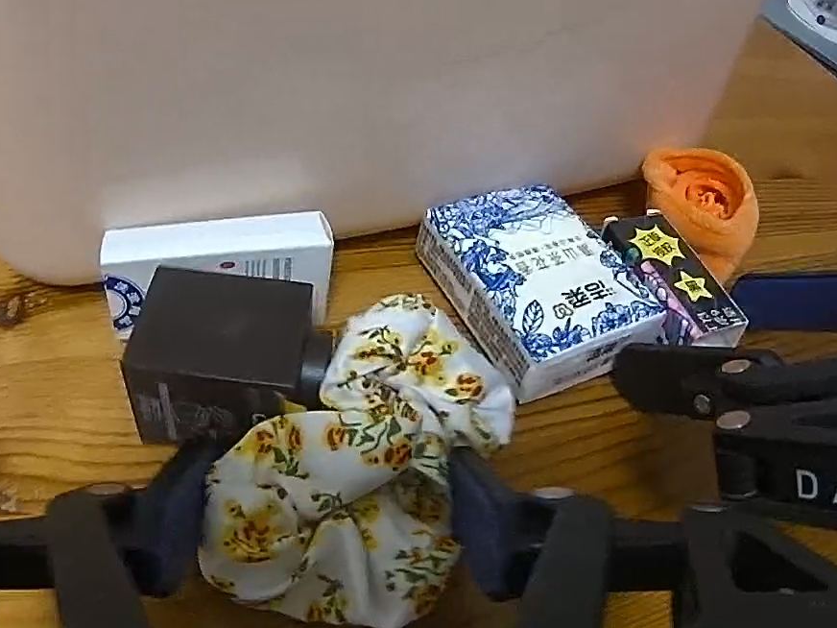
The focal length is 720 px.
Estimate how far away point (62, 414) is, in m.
0.175
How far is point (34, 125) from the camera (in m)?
0.151
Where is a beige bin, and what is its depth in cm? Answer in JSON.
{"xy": [331, 44], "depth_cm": 15.9}
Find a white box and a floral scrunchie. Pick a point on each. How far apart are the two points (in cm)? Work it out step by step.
White box: at (216, 260), depth: about 17.9 cm
Floral scrunchie: at (351, 478), depth: about 13.2 cm
Difference across the image: about 5.4 cm
Depth difference = 17.9 - 13.2 = 4.7 cm
Total distance = sqrt(difference across the image^2 + depth difference^2) = sqrt(5.4^2 + 4.7^2) = 7.2 cm
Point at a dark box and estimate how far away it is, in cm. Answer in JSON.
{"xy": [216, 361], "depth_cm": 15.1}
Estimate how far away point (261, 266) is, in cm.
18.3
